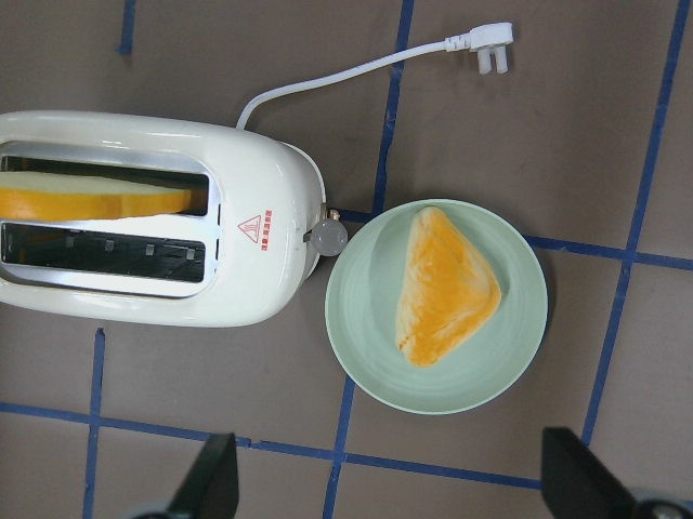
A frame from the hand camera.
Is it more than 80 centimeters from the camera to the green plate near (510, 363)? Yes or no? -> No.
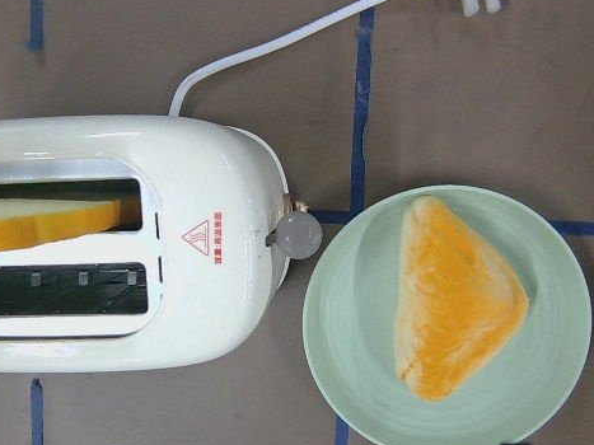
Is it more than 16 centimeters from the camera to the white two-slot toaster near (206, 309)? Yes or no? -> Yes.
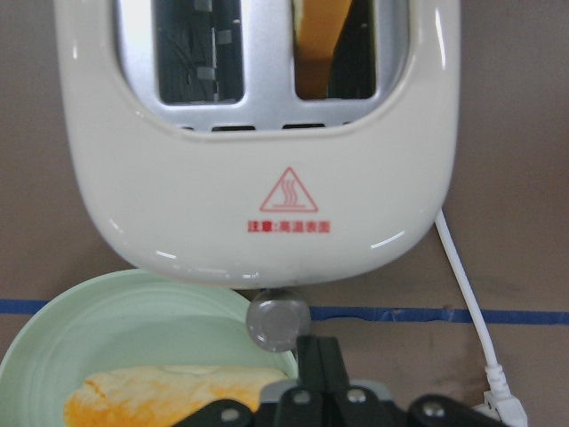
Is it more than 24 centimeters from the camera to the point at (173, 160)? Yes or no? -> No.
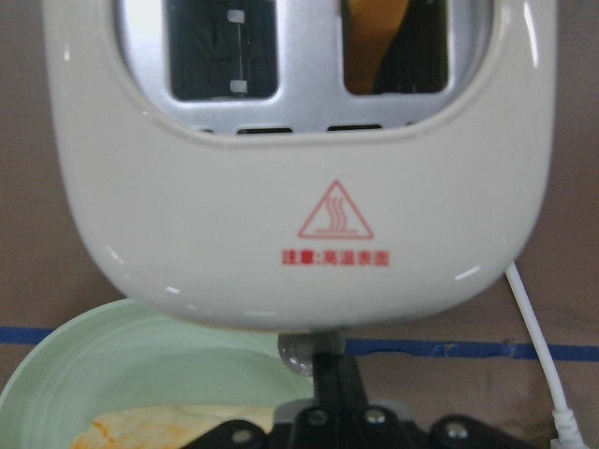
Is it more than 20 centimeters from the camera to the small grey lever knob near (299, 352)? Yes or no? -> No.
